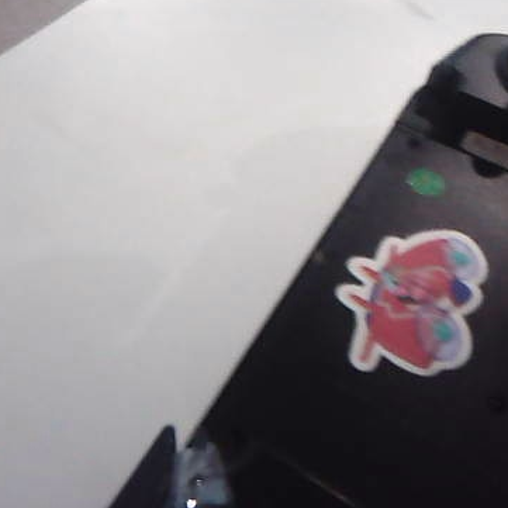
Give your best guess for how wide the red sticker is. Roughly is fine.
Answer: About 4 cm.
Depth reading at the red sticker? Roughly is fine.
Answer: About 16 cm.
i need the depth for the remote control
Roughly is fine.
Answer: Its depth is about 15 cm.
